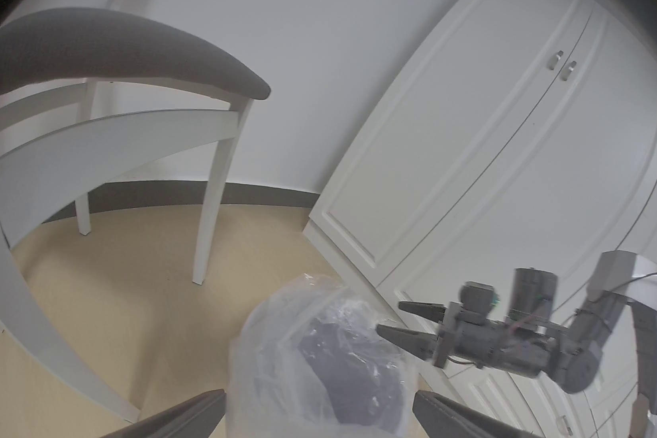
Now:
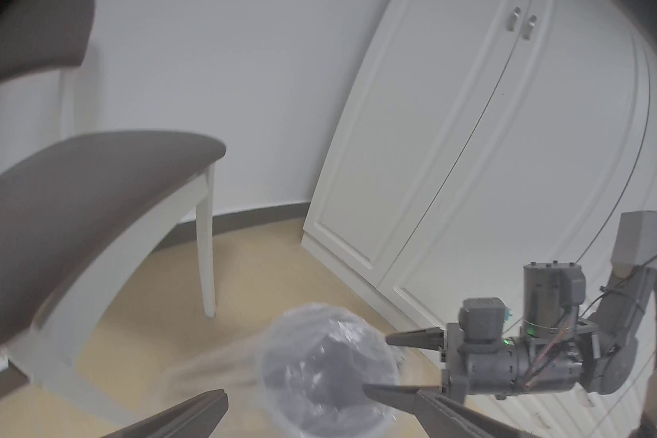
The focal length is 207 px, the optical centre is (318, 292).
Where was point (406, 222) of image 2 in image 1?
[419, 226]
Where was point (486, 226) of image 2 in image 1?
[497, 242]
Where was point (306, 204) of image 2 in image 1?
[316, 195]
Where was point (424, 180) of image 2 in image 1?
[444, 188]
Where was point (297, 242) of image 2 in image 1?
[299, 230]
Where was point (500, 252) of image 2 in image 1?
[506, 270]
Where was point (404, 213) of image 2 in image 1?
[418, 217]
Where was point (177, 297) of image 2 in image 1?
[165, 256]
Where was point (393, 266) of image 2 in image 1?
[398, 268]
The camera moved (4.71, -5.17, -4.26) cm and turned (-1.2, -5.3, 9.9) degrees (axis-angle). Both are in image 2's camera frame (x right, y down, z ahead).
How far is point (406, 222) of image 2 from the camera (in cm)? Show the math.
In image 1: (419, 226)
Lens distortion: too large to triangulate
Depth ≈ 56.8 cm
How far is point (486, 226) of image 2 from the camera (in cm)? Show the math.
In image 1: (497, 242)
Lens distortion: too large to triangulate
Depth ≈ 42.1 cm
